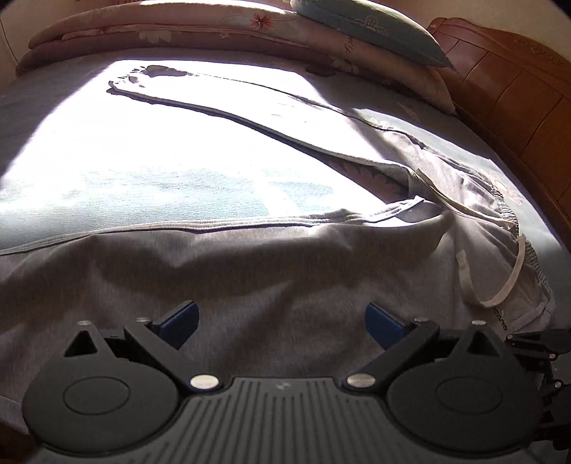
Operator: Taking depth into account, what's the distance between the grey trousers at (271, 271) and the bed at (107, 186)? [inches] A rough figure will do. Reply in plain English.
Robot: About 8 in apart.
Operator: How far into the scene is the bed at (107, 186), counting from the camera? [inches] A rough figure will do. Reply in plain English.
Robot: The bed at (107, 186) sits about 9 in away.
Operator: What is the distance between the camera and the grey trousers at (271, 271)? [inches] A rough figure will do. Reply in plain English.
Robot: Maybe 8 in.
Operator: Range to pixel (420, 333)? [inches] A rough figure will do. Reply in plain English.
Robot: I'd estimate 3 in.
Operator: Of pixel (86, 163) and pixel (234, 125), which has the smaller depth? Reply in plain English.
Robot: I'd say pixel (86, 163).
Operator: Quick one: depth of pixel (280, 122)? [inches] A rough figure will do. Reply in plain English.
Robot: I'd say 16 in.
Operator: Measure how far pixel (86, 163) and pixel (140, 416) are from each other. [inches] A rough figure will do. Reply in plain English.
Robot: I'd say 12 in.
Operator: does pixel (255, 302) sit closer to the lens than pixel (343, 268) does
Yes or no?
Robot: Yes
